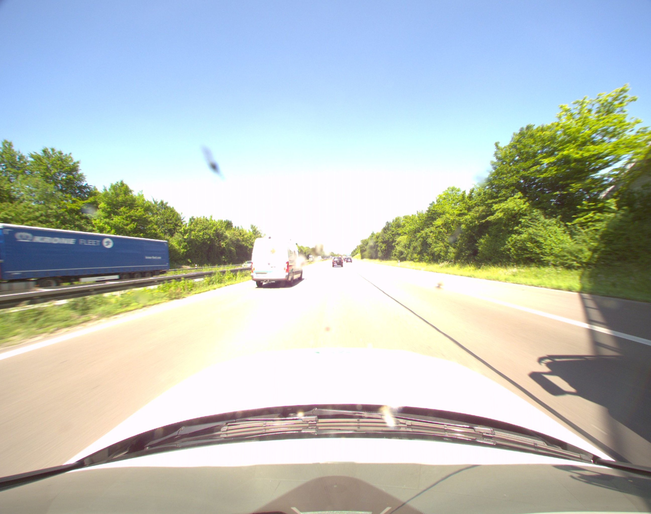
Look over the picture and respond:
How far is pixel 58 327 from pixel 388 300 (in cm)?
877

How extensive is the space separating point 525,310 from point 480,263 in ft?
60.5

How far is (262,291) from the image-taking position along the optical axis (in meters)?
11.4

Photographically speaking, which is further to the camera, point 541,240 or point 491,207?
point 491,207

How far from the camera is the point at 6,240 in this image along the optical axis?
13.9 m

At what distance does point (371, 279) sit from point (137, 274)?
21.9 m

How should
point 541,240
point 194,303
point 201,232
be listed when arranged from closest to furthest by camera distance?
point 194,303 → point 541,240 → point 201,232

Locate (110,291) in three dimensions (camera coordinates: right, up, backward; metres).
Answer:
(-7.19, -1.14, -7.98)

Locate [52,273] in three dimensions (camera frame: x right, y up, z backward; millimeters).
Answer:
(-18259, -1141, -16040)

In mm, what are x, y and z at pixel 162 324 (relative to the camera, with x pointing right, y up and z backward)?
(-3936, -1598, -5705)

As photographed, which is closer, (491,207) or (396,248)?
(491,207)

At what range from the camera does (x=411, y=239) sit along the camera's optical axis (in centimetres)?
4702

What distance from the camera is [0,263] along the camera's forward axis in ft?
44.5

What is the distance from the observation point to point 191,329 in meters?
5.37

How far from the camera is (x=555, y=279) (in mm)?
12623

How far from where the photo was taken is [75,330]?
5.33 meters

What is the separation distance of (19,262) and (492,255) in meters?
33.0

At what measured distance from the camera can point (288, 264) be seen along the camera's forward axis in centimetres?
1240

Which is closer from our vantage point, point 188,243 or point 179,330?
point 179,330

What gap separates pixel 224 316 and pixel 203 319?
19.5 inches

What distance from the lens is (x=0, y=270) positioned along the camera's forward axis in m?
13.6

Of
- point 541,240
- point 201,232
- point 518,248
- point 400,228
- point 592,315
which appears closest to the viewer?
point 592,315

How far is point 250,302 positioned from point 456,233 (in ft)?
85.5
